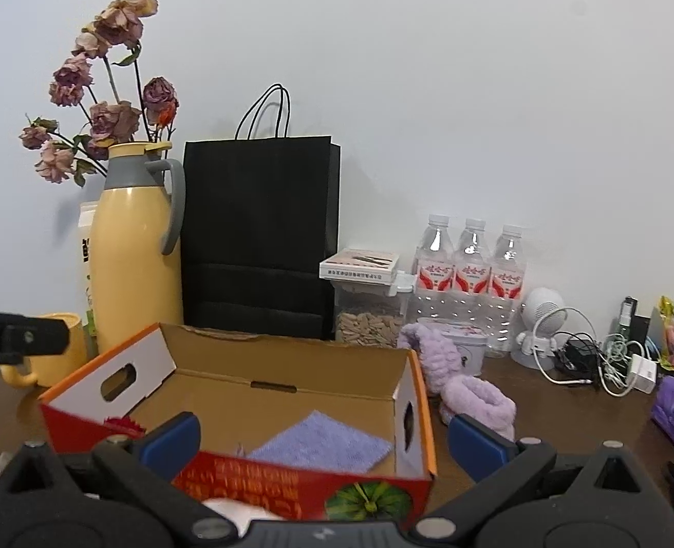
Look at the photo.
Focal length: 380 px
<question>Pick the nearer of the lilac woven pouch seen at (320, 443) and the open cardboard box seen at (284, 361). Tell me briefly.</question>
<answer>Going with the lilac woven pouch.</answer>
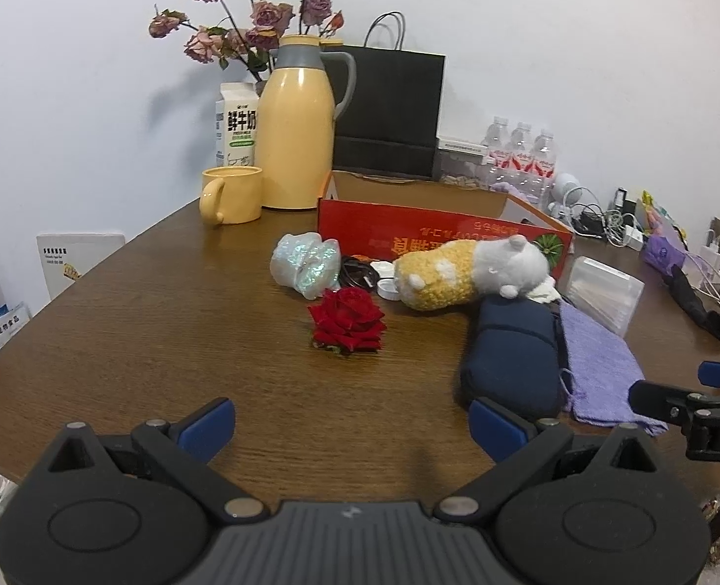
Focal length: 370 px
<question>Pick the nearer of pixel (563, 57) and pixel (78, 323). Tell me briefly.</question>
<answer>Going with pixel (78, 323).</answer>
